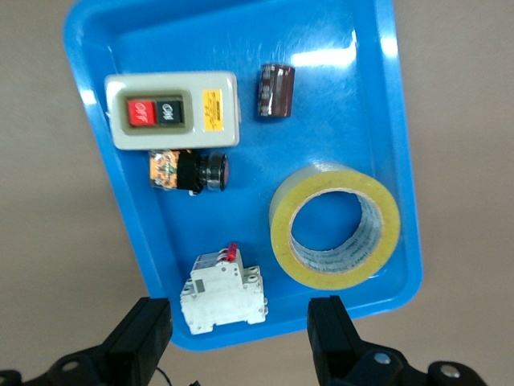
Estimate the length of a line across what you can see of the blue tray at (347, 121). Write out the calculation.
Real size ≈ 26.2 cm
Edges: (110, 179), (408, 144)
Apparent size = √((408 - 110)² + (179 - 144)²) = 300 px
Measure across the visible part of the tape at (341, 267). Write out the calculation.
Real size ≈ 11.2 cm
Edges: (270, 226), (399, 226)
Apparent size = 399 - 270 = 129 px
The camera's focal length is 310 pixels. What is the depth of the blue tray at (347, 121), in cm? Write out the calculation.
Depth = focal length × real size / apparent size = 310 × 26.2 / 300 = 27.1 cm
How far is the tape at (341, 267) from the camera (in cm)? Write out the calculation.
Depth = focal length × real size / apparent size = 310 × 11.2 / 129 = 26.9 cm
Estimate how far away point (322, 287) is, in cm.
28.2
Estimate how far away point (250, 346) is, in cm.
35.0
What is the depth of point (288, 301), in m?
0.328
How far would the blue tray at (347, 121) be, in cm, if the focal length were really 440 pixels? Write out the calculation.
Depth = focal length × real size / apparent size = 440 × 26.2 / 300 = 38.4 cm
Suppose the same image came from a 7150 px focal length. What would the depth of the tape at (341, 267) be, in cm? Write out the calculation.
Depth = focal length × real size / apparent size = 7150 × 11.2 / 129 = 620.8 cm
